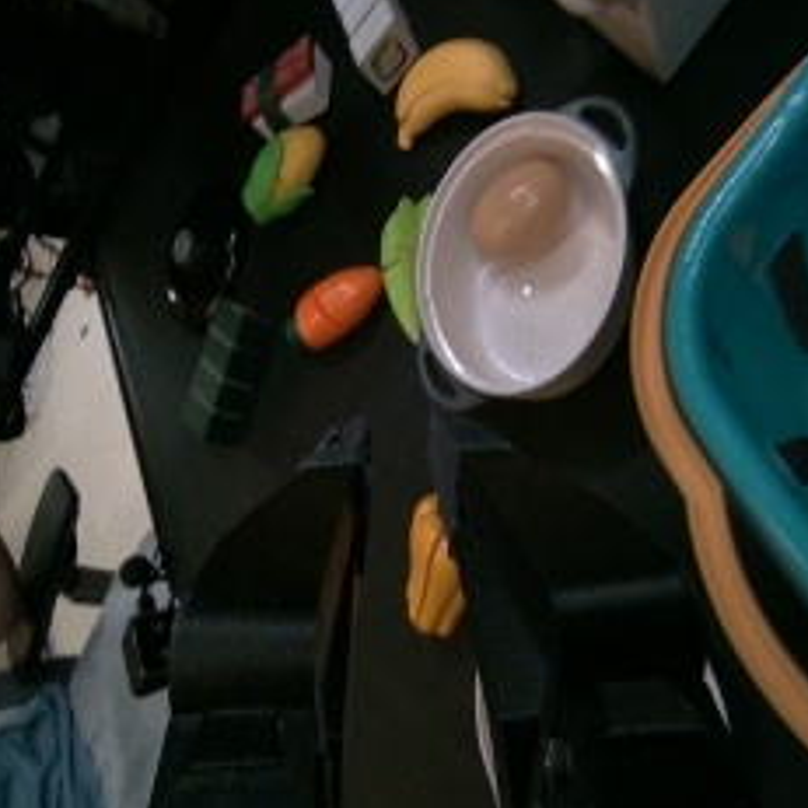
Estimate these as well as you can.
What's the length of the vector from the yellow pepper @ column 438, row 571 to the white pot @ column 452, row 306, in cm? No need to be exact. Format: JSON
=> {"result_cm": 12}
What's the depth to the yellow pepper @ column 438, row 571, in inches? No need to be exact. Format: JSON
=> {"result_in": 13}
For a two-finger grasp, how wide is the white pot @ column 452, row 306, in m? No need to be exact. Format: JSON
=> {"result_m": 0.12}
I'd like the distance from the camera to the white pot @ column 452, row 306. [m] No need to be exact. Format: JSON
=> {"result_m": 0.34}
